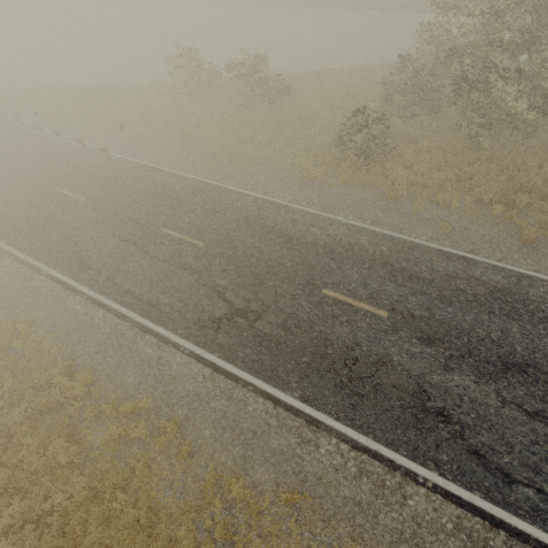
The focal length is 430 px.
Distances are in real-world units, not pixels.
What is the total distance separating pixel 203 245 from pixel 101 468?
7892 mm

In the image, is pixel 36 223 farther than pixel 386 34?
No

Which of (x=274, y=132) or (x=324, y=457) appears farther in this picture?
(x=274, y=132)

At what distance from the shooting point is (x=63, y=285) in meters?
16.4

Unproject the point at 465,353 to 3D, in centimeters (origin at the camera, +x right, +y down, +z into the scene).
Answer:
(521, 211, 1168)

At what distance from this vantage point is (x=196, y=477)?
11.0 m

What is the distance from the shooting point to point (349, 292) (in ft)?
45.2

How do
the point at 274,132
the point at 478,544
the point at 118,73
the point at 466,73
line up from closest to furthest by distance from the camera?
1. the point at 478,544
2. the point at 466,73
3. the point at 274,132
4. the point at 118,73

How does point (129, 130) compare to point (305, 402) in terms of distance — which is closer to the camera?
point (305, 402)

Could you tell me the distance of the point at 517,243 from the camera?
47.5ft

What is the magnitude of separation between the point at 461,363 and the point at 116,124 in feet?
76.5

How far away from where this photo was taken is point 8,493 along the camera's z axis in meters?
11.7

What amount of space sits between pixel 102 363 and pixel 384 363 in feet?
27.8

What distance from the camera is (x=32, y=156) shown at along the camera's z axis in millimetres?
23901

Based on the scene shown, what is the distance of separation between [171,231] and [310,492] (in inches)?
428

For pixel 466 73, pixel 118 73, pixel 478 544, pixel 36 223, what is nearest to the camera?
pixel 478 544

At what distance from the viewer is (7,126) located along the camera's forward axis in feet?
90.7

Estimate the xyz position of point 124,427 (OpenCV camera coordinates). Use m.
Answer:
(-3.98, 4.05, 12.16)

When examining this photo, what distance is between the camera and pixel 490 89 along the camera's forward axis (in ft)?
49.2

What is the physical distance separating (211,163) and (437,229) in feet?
37.2

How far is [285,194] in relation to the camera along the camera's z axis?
60.5 ft

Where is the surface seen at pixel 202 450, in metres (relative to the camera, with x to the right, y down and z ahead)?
(-1.77, 4.37, 11.39)

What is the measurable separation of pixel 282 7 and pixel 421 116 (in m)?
29.2
